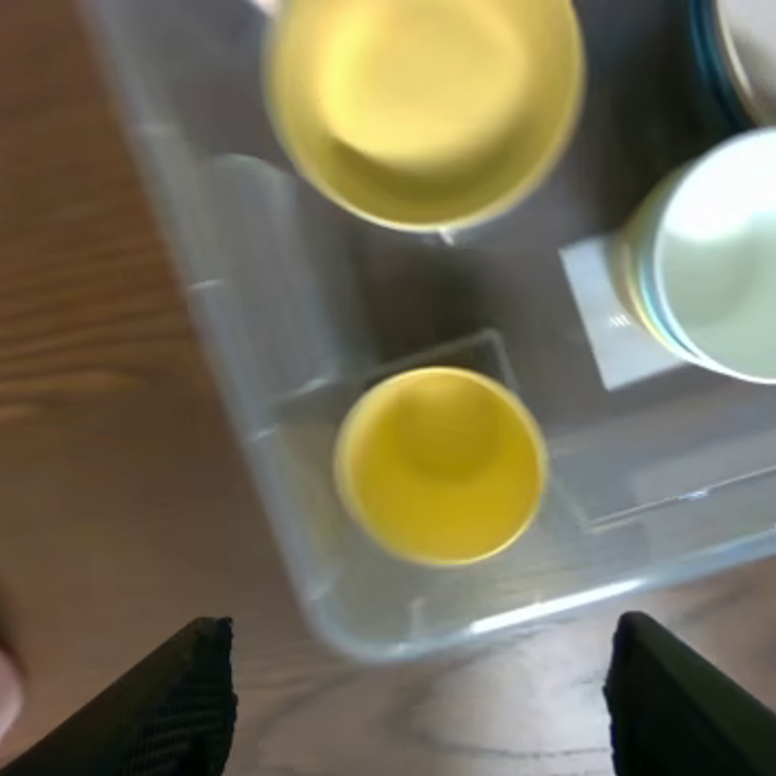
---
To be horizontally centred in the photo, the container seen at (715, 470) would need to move left.
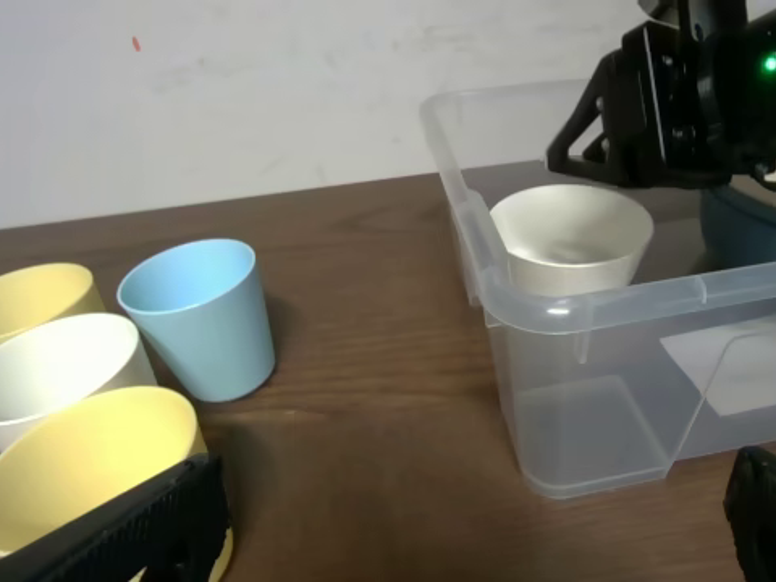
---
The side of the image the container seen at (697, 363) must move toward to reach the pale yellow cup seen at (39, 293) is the left.
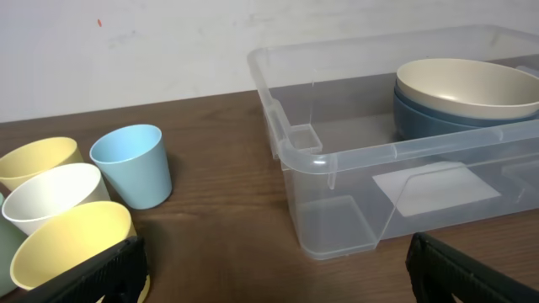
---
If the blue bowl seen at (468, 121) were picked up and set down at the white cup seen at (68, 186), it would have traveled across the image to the left.
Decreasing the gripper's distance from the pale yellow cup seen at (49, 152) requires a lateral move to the left.
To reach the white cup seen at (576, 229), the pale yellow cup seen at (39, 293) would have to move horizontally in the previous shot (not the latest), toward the right.
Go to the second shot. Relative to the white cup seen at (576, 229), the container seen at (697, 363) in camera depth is closer.
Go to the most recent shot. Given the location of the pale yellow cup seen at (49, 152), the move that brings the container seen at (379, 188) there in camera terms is 13.7 inches to the left, 1.1 inches up and 4.4 inches forward.
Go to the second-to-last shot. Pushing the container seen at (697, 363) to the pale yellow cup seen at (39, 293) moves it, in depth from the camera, farther
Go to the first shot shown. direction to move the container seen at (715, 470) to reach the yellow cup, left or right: left
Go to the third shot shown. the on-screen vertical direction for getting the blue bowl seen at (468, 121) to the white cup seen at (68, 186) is down
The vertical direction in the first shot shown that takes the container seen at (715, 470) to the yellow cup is up.
